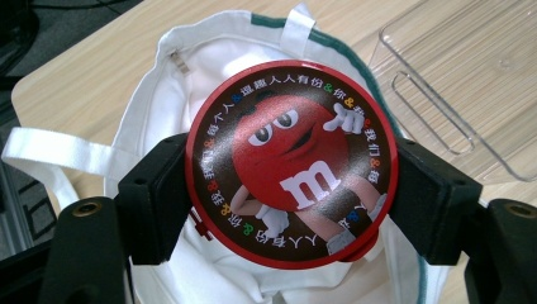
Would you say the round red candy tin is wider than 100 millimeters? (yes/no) No.
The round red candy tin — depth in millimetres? About 71 millimeters.
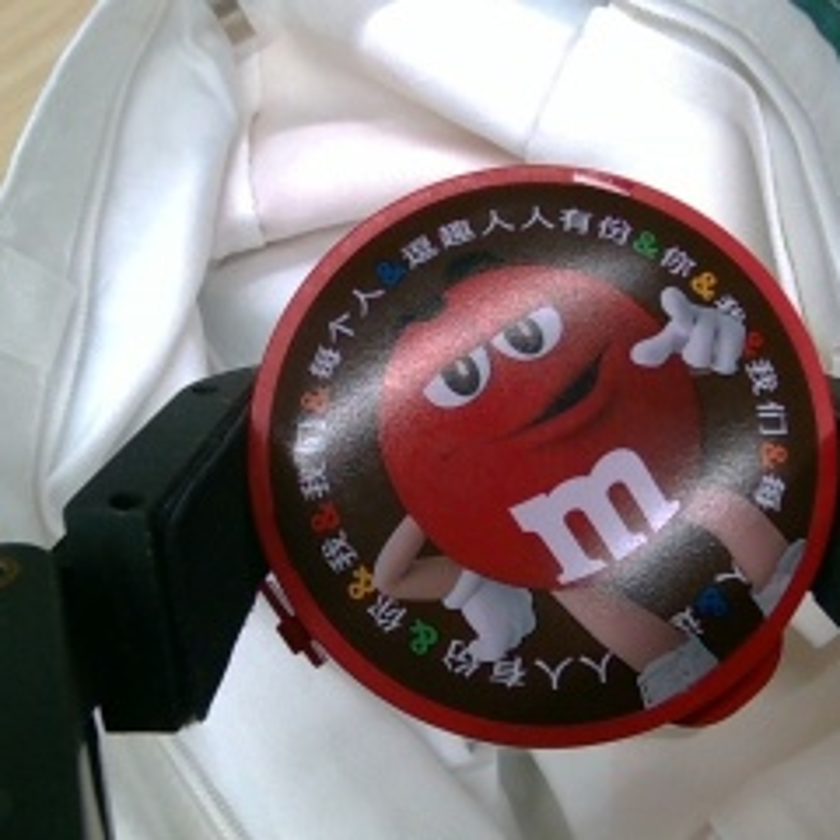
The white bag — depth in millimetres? About 226 millimeters.
